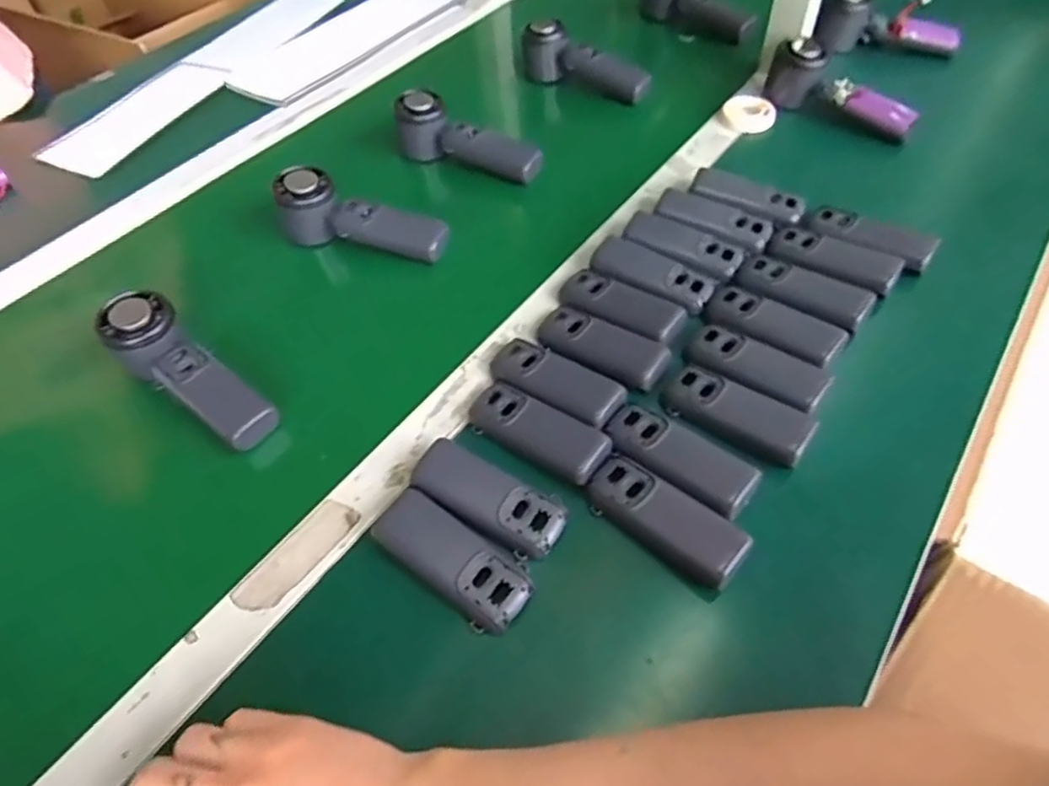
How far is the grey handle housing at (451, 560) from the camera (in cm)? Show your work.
Endpoints: (390, 505), (520, 613)
Real span: about 10.6 cm
Span in pixels = sqrt((520 - 390)^2 + (613 - 505)^2) = 169 px
Focal length: about 630 px
Distance from the camera = focal length * real span / span in pixels = 630 * 10.6 / 169 = 39.5 cm
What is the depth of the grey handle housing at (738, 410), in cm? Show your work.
Endpoints: (666, 385), (806, 445)
Real span: about 10.9 cm
Span in pixels = sqrt((806 - 666)^2 + (445 - 385)^2) = 152 px
Distance from the camera = focal length * real span / span in pixels = 630 * 10.9 / 152 = 45.2 cm
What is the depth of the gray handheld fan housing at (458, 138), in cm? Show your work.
Endpoints: (394, 101), (537, 174)
Real span: about 16.6 cm
Span in pixels = sqrt((537 - 394)^2 + (174 - 101)^2) = 161 px
Distance from the camera = focal length * real span / span in pixels = 630 * 16.6 / 161 = 65.0 cm
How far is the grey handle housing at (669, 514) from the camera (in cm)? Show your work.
Endpoints: (594, 476), (737, 568)
Real span: about 11.0 cm
Span in pixels = sqrt((737 - 594)^2 + (568 - 476)^2) = 170 px
Distance from the camera = focal length * real span / span in pixels = 630 * 11.0 / 170 = 40.8 cm
